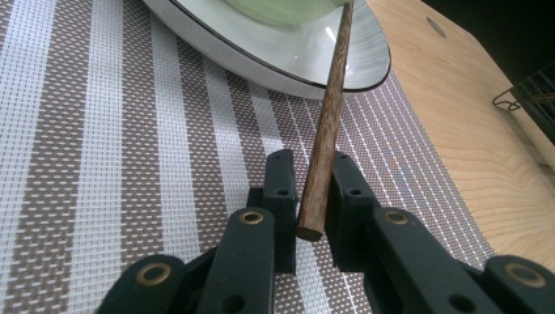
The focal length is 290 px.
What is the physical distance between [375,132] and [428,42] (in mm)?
290

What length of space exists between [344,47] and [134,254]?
106mm

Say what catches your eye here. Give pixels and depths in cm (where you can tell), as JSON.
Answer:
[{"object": "white plate", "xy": [365, 62], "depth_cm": 18.4}, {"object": "striped placemat", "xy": [98, 162], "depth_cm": 8.8}, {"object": "brown wooden chopstick", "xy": [327, 131]}]

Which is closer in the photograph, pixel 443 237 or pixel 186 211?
pixel 186 211

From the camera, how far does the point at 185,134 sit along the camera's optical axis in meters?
0.110

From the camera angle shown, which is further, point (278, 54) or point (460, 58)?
point (460, 58)

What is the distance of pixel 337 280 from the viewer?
4.46 inches

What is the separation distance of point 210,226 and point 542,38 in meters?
1.605

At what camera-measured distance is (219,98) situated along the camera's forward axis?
0.129 meters

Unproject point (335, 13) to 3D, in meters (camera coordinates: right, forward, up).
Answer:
(0.043, 0.210, 0.107)

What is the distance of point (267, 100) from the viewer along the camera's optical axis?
0.147 metres

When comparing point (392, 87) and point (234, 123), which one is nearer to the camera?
point (234, 123)

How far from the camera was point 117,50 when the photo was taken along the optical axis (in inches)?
4.44

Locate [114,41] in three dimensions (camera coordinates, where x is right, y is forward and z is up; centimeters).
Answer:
(-6.7, 11.5, 4.7)

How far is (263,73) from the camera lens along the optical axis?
112 millimetres

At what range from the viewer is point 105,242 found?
7.9 centimetres

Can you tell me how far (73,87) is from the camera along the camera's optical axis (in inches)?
3.78

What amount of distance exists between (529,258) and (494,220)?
0.040 meters
